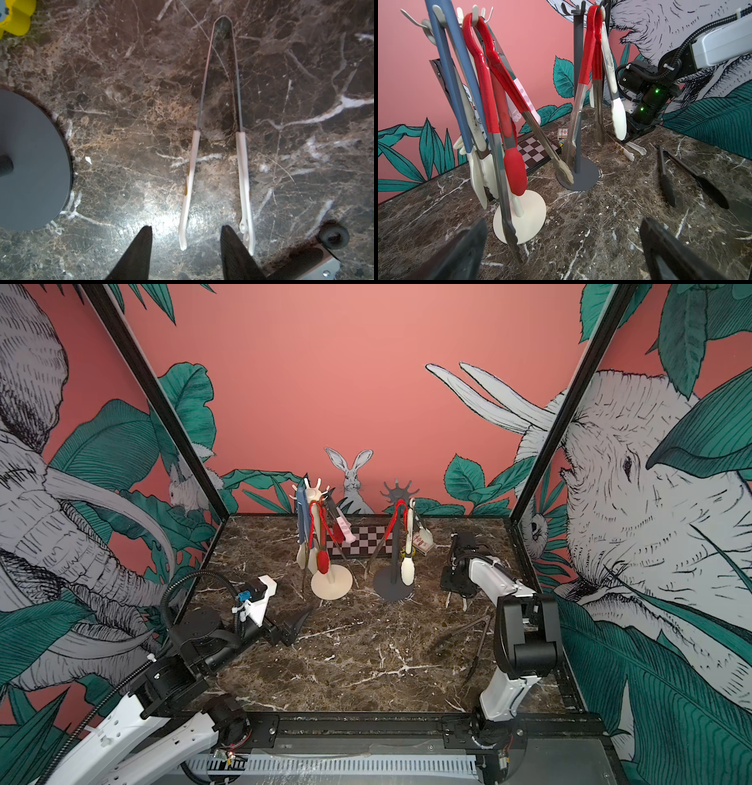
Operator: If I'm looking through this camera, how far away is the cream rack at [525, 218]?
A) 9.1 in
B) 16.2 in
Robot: B)
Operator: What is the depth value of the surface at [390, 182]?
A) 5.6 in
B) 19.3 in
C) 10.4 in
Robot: B)
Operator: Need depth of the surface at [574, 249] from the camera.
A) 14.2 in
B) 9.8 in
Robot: A)
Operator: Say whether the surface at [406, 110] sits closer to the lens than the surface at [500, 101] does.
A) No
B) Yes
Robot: A)
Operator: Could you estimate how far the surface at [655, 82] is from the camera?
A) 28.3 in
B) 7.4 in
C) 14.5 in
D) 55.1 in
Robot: C)
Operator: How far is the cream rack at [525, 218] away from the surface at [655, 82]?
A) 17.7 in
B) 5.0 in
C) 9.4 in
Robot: A)
